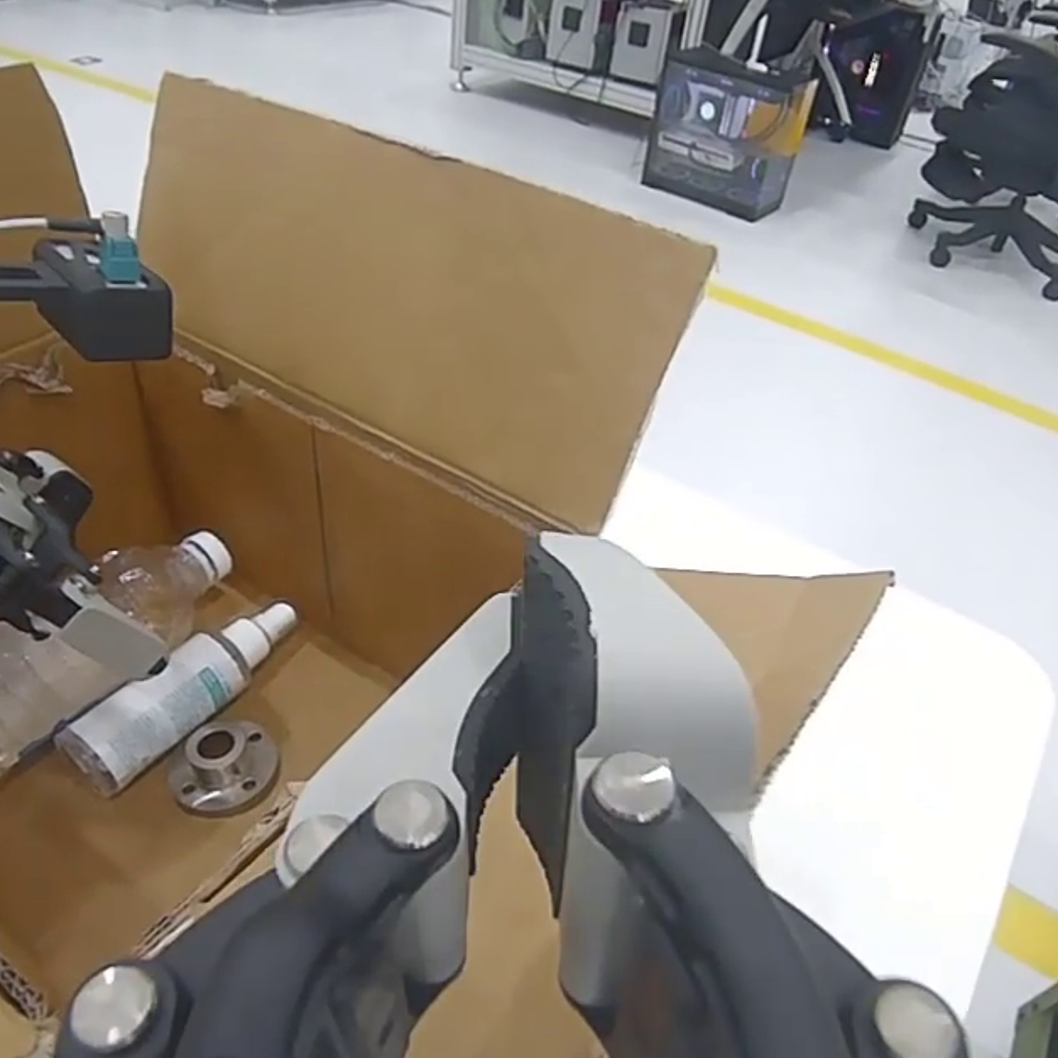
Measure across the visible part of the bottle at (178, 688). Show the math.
Actual size ≈ 13.5 cm
Endpoints: (80, 768), (285, 603)
Size in pixels = sqrt((285 - 80)^2 + (768 - 603)^2) = 263 px
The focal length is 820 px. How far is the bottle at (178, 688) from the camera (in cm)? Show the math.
Depth = focal length * actual size / size in pixels = 820 * 13.5 / 263 = 42.1 cm
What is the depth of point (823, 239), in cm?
267.7
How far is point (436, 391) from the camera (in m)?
0.372
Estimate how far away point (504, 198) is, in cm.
33.7
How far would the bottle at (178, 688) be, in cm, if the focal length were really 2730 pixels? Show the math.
Depth = focal length * actual size / size in pixels = 2730 * 13.5 / 263 = 140.1 cm
